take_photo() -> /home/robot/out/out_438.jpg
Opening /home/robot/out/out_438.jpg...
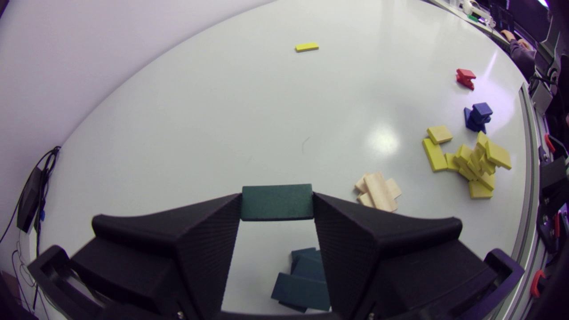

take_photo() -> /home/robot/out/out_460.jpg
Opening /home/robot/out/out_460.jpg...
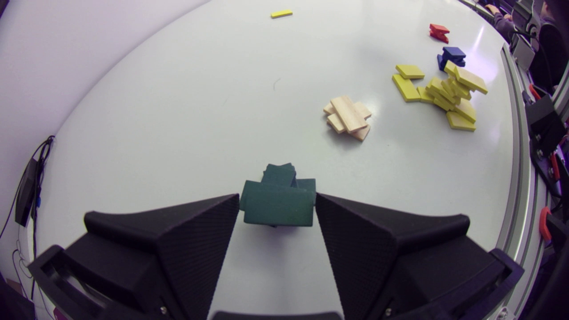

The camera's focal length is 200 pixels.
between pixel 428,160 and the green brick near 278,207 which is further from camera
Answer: Pixel 428,160.
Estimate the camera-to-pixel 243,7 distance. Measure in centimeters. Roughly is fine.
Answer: 43 cm.
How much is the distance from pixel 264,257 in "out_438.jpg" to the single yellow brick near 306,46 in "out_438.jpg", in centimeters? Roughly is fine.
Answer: 35 cm.
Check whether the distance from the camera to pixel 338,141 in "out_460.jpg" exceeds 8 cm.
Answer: Yes.
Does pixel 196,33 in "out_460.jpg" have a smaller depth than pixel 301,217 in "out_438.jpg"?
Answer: No.
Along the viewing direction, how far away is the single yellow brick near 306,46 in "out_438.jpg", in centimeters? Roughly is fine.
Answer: 35 cm.
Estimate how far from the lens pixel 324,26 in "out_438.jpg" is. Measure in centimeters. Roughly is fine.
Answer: 41 cm.
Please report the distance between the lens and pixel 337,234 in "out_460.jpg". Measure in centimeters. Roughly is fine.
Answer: 9 cm.
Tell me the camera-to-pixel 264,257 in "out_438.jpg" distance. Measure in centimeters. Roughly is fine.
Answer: 16 cm.
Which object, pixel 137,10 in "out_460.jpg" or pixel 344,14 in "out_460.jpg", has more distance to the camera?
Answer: Pixel 137,10 in "out_460.jpg".
